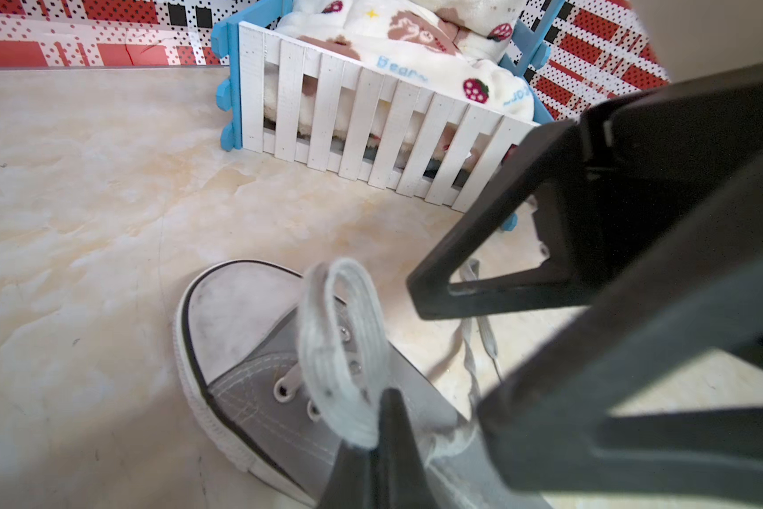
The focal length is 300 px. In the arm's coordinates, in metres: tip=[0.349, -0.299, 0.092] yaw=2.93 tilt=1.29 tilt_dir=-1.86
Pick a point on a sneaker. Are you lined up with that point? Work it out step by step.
Sneaker: pixel (276, 408)
Going straight down, the gripper lands at: (332, 469)
Error right in the picture ≈ -0.031 m
Error up in the picture ≈ 0.011 m
Picture right, in the arm's axes = (cos(yaw), sin(yaw)) = (cos(2.93), sin(2.93)) = (-0.978, 0.210)
Picture up, in the arm's axes = (-sin(yaw), cos(yaw)) = (-0.210, -0.978)
Move = error right · picture right + error up · picture up = -0.031 · (-0.978, 0.210) + 0.011 · (-0.210, -0.978) = (0.028, -0.017) m
New position = tip + move = (0.349, -0.299) + (0.028, -0.017) = (0.377, -0.316) m
Length of the move = √(0.028² + (-0.017)²) = 0.033 m
Lined up (within 0.02 m)? 0.033 ≥ 0.02, so no
